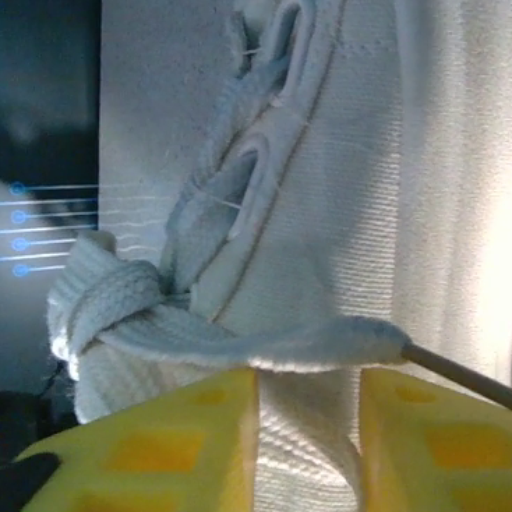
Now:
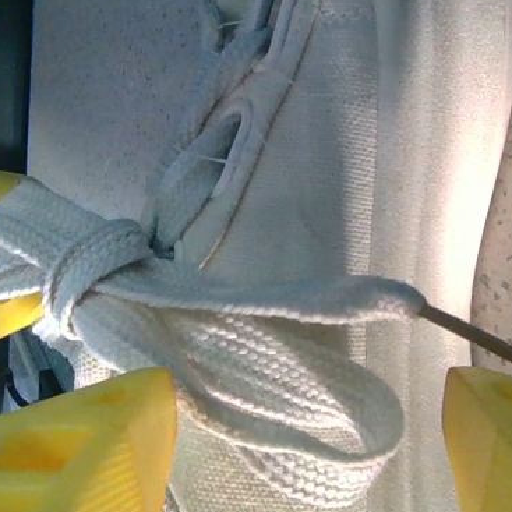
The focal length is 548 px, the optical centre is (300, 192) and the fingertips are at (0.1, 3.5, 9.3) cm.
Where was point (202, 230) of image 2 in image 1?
[217, 275]
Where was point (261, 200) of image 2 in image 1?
[276, 247]
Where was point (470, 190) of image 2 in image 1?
[511, 231]
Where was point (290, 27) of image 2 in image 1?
[307, 60]
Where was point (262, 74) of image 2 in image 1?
[279, 110]
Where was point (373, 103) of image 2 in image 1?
[394, 147]
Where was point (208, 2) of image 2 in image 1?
[236, 18]
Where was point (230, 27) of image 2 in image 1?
[249, 55]
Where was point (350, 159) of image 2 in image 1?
[369, 209]
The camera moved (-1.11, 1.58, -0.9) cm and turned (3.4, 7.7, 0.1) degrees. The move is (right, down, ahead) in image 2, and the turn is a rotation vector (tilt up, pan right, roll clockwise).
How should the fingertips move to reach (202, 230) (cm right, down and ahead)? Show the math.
In image 1: (217, 275)
Lens distortion: small
With the camera's turn undone = (217, 275) rotated by (-3.4, -7.7, -0.1) degrees = (138, 312)
Shift in y = 312 - 230 = 82 px
Pixels from centre = 312 - 192 = 120 px
Depth = (focal length * move down - pixels from centre * move ahead) / shift = (548 * 1.58 - 120 * (-0.9)) / 82 = (865.84 - (-108)) / 82 = 973.84 / 82 = 11.9 cm
Right of the camera = (x - centre x) * depth / focal length = (202 - 300) * 11.9 / 548 = -2.1 cm
Down from the camera = (y - centre y) * depth / focal length = (230 - 192) * 11.9 / 548 = 0.8 cm
From the fingertips = (right, down, depth) - fingertips = (-2.1, 0.8, 11.9) - (0.1, 3.5, 9.3) = (-2.2, -2.7, 2.6) cm
Between the fingers? no
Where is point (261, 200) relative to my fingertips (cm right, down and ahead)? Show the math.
In image 1: (276, 247)
Lens distortion: small
With the camera's turn undone = (276, 247) rotated by (-3.4, -7.7, -0.1) degrees = (201, 281)
Shift in y = 281 - 200 = 81 px
Pixels from centre = 281 - 192 = 89 px
Depth = (focal length * move down - pixels from centre * move ahead) / shift = (548 * 1.58 - 89 * (-0.9)) / 81 = (865.84 - (-80.1)) / 81 = 945.94 / 81 = 11.7 cm
Right of the camera = (x - centre x) * depth / focal length = (261 - 300) * 11.7 / 548 = -0.8 cm
Down from the camera = (y - centre y) * depth / focal length = (200 - 192) * 11.7 / 548 = 0.2 cm
From the fingertips = (right, down, depth) - fingertips = (-0.8, 0.2, 11.7) - (0.1, 3.5, 9.3) = (-0.9, -3.3, 2.4) cm
Between the fingers? no
